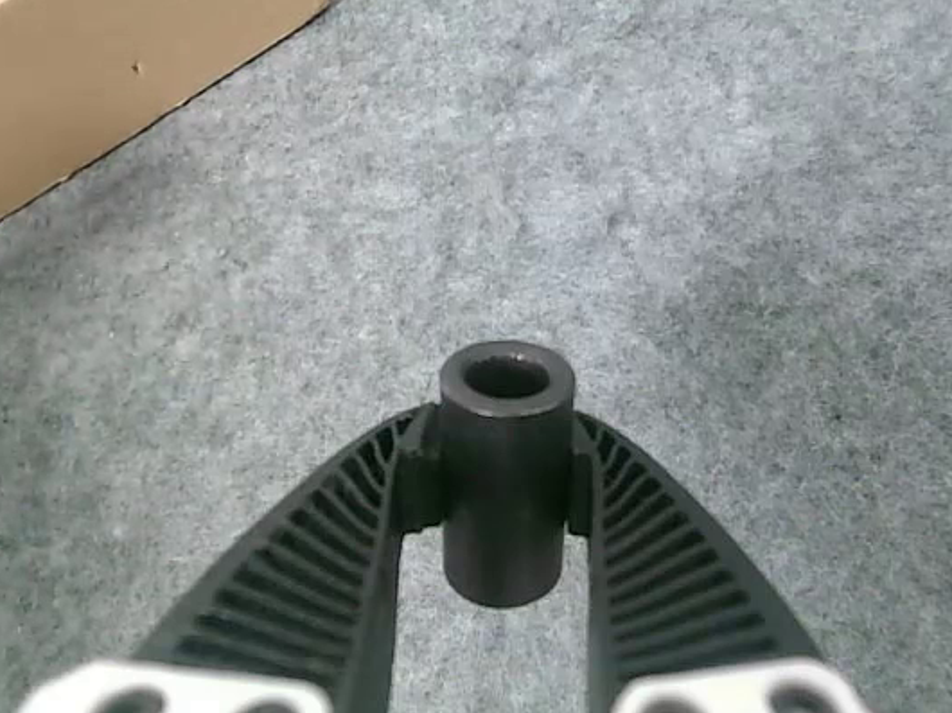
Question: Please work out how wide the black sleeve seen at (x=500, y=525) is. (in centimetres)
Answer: 2.0

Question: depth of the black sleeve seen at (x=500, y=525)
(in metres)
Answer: 0.121

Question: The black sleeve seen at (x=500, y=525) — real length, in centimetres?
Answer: 4.2

